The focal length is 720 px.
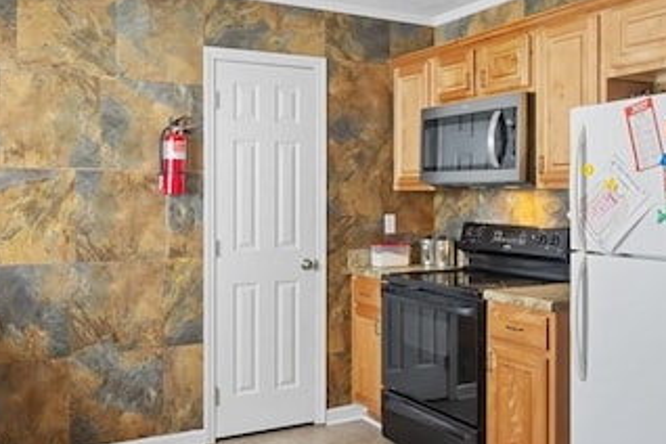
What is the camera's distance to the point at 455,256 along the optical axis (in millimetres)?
4467

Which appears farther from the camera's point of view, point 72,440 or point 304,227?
point 304,227

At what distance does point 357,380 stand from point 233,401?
2.62 ft

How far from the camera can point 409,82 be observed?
14.6 ft

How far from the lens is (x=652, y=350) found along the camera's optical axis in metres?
2.26

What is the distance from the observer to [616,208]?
2.39 metres

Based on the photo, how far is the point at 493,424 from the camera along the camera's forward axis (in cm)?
327

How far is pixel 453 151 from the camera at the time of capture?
4047mm

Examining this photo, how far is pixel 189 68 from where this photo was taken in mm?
3927

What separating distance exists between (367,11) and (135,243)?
2.01 m

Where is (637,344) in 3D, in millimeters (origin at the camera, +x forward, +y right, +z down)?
(2307, 967, 392)

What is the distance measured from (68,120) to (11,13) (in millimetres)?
555

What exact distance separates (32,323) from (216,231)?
1.08m

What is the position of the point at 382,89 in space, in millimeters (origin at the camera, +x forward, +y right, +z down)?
(4573, 304, -827)

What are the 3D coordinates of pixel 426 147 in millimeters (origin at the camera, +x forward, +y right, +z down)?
(4259, 541, -429)

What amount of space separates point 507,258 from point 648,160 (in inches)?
68.8

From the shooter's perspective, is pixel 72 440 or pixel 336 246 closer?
pixel 72 440

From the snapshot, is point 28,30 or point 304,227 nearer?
point 28,30

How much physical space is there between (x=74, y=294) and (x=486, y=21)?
2791 millimetres

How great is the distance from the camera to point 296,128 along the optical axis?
4.26m

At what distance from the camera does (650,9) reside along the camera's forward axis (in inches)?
118
